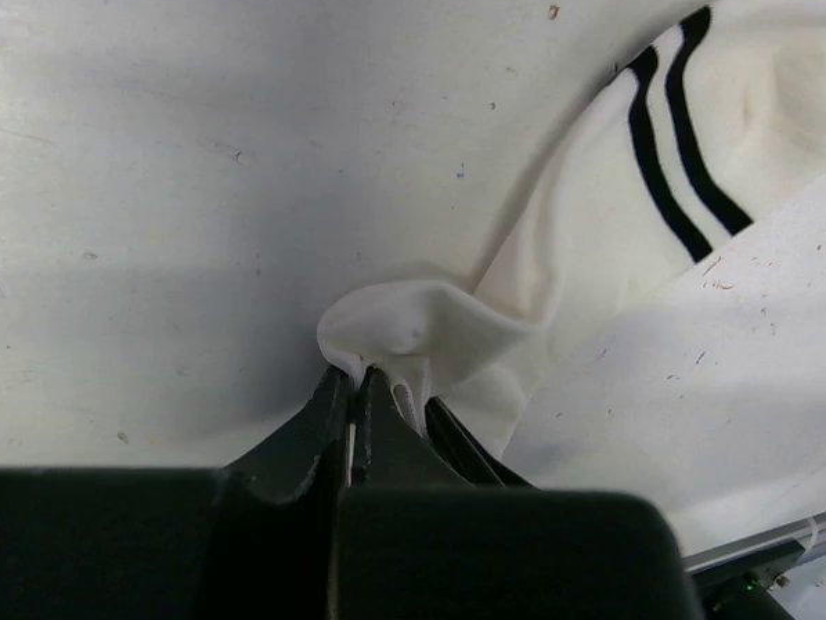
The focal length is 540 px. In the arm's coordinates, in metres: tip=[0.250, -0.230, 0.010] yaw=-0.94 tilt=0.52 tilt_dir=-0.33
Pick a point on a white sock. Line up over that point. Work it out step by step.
White sock: pixel (704, 134)
Spot straight below the gripper: (351, 366)
Error right in the picture ~ 0.100 m
Error up in the picture ~ 0.058 m
Picture right, in the arm's axes = (cos(yaw), sin(yaw)) = (cos(-0.94), sin(-0.94)) = (0.590, -0.808)
Picture up, in the arm's axes = (-sin(yaw), cos(yaw)) = (0.808, 0.590)
Move = error right * picture right + error up * picture up = 0.100 * (0.590, -0.808) + 0.058 * (0.808, 0.590) = (0.106, -0.047) m
Target = tip + move = (0.250, -0.230) + (0.106, -0.047) = (0.356, -0.277) m
Length of the move = sqrt(0.106**2 + (-0.047)**2) = 0.116 m
Already lined up (within 0.02 m)? 0.116 >= 0.02, so no
